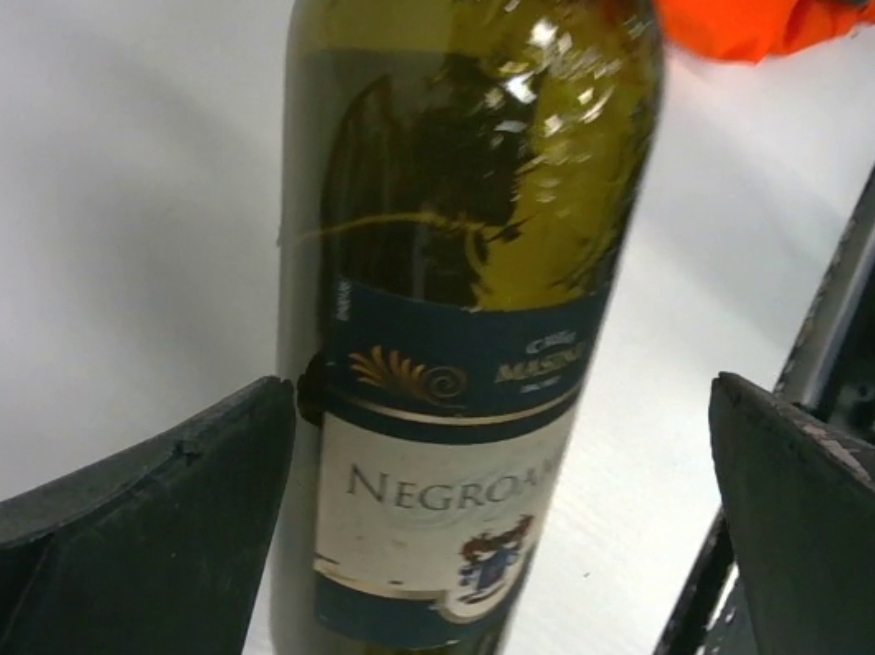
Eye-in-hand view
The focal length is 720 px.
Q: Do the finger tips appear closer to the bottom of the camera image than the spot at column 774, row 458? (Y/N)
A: N
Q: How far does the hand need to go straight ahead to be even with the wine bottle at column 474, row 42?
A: 1.0 in
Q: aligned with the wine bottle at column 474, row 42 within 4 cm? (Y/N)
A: N
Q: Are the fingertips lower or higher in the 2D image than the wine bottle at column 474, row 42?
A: lower
